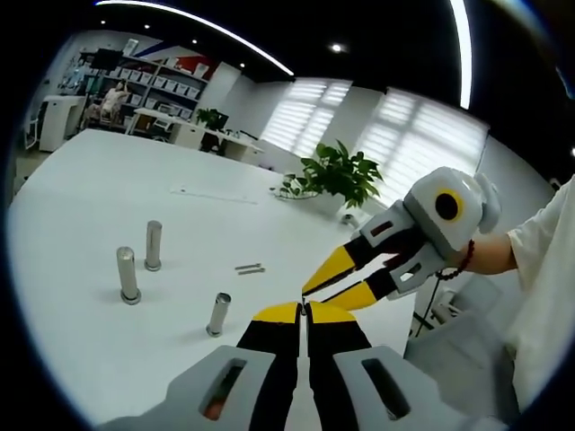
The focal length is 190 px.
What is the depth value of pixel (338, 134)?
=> about 285.1 centimeters
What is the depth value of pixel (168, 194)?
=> about 36.4 centimeters
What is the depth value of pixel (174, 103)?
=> about 329.8 centimeters
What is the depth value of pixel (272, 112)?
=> about 401.7 centimeters
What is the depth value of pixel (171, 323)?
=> about 14.3 centimeters
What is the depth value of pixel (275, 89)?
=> about 409.1 centimeters
